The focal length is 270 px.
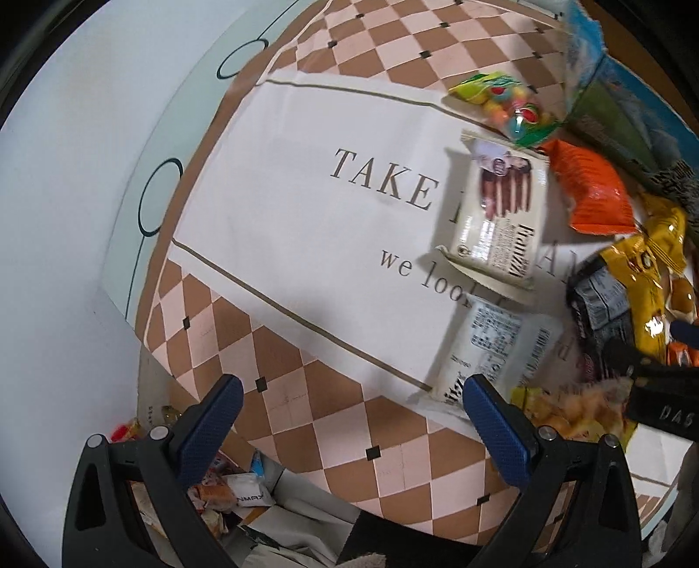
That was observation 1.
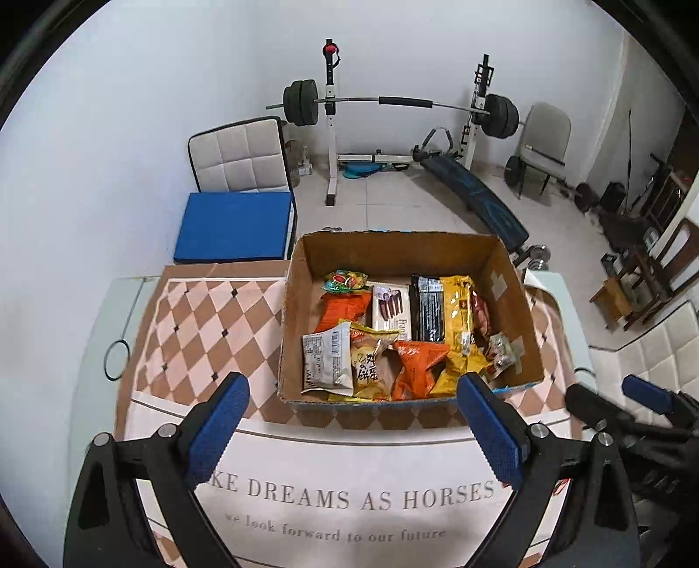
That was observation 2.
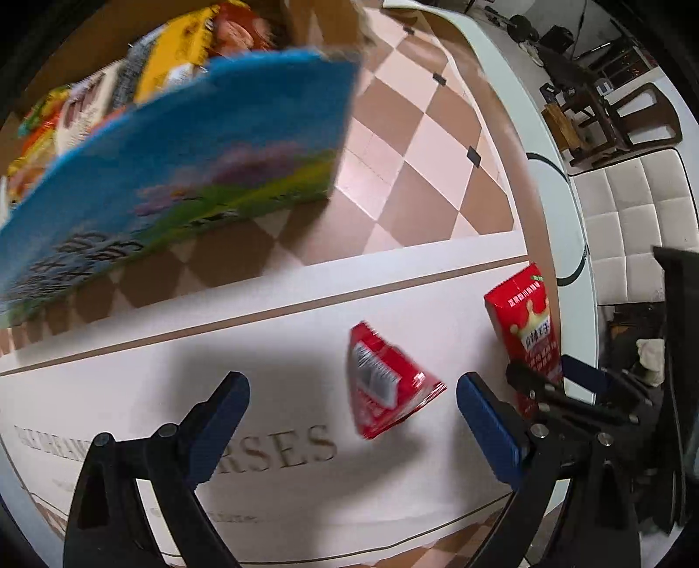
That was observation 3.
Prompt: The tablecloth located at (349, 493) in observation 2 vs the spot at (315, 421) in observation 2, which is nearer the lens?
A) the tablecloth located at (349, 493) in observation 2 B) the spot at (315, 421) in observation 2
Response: A

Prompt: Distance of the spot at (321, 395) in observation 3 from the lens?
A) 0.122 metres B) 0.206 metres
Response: B

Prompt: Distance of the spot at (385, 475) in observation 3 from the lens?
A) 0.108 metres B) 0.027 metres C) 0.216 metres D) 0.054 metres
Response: C

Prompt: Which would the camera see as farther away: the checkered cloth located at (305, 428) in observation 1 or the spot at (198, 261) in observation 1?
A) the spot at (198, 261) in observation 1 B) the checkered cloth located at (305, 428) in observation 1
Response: A

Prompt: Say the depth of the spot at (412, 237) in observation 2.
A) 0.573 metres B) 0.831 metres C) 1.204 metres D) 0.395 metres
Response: D

